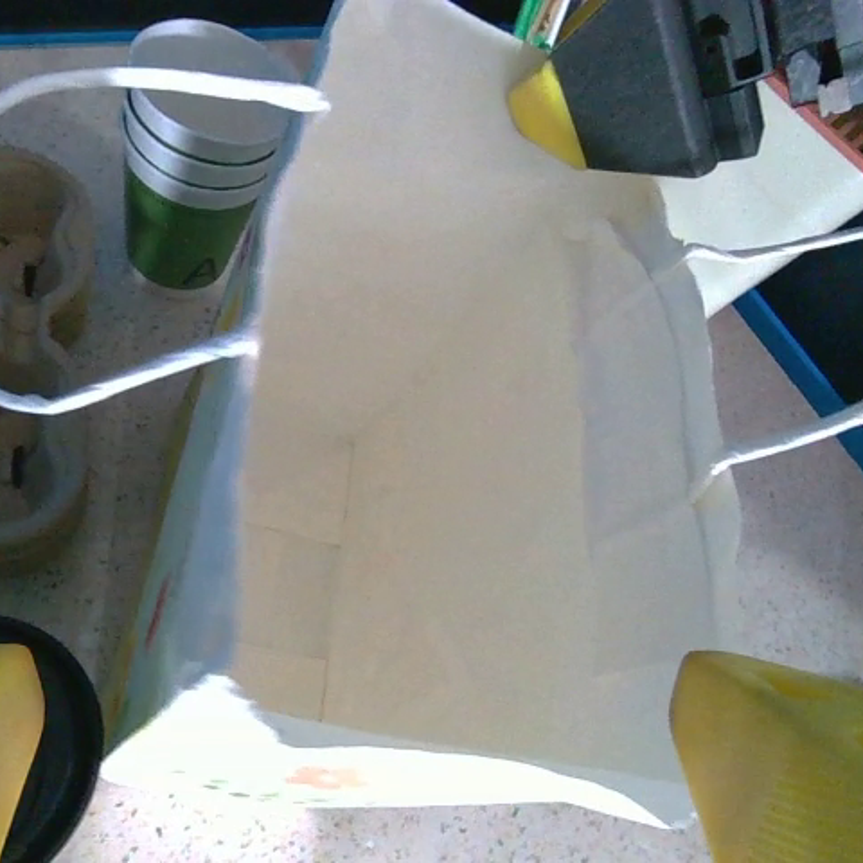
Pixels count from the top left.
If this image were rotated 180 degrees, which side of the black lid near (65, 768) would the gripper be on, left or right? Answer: left
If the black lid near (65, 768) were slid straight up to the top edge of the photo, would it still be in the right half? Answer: no
